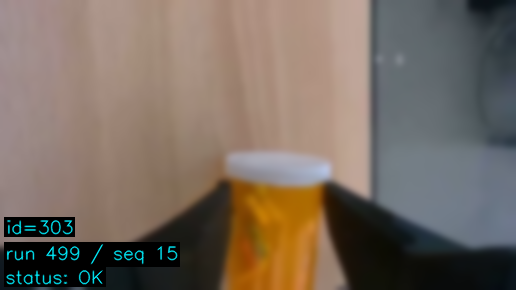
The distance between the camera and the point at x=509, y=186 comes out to 207.3 cm.
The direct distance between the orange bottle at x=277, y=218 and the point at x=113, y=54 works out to 9.4 cm.
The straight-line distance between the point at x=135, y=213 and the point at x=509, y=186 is 287.1 cm.
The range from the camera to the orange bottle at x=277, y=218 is 9.7 cm.
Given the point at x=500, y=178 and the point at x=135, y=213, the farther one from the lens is the point at x=500, y=178.
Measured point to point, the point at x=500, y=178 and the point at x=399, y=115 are 123.7 cm apart.
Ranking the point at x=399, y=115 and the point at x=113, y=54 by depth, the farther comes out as the point at x=399, y=115.
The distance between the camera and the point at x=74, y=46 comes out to 10.3 cm.
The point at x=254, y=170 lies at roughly 9.7 cm from the camera.
